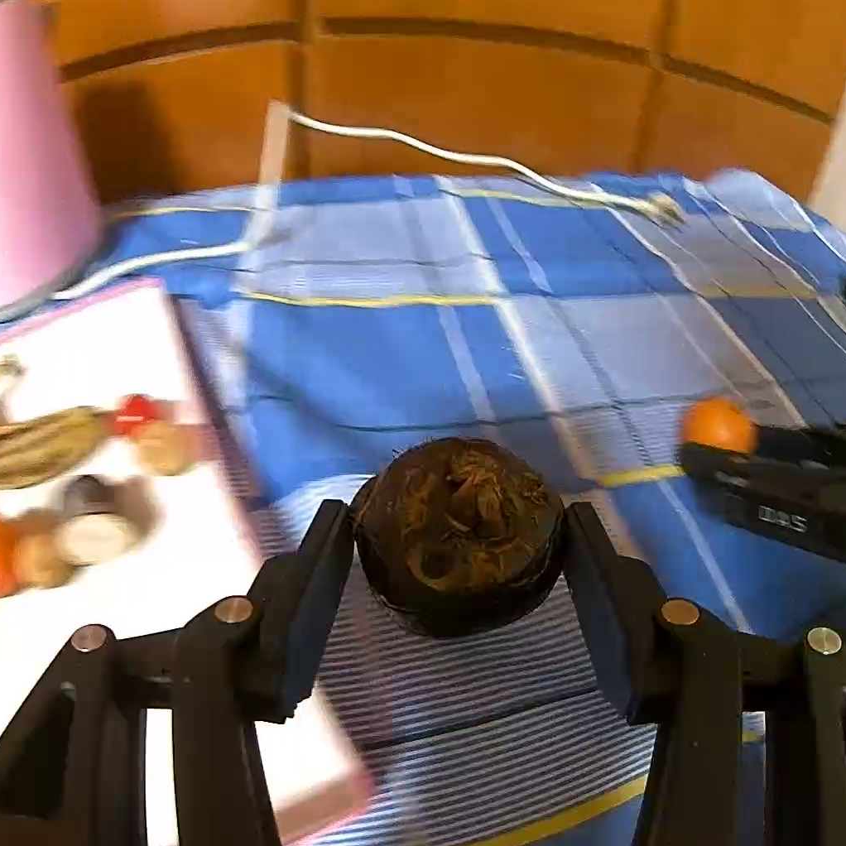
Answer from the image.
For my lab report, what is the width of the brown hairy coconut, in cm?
4.4 cm.
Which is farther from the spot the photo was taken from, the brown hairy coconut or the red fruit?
The red fruit.
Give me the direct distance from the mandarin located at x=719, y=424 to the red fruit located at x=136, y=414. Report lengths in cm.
28.6 cm.
